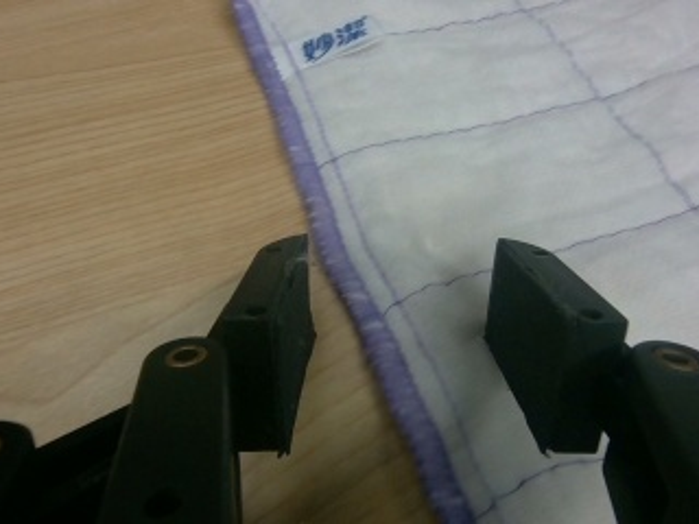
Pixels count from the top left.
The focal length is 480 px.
(1) what's the real distance the purple hem at (354, 295) to point (614, 143)
[millimeters]
Solution: 93
(2) How far from the camera would you say point (243, 396) is, in millimeters?
Solution: 73
(3) Give me the depth of the purple hem at (354, 295). [millimeters]
Solution: 113
(4) Which object has the greater depth, point (534, 313) or point (123, 77)?
Solution: point (123, 77)
(5) depth check: point (475, 302) vs the small printed label at (337, 40), which is farther
Solution: small printed label at (337, 40)
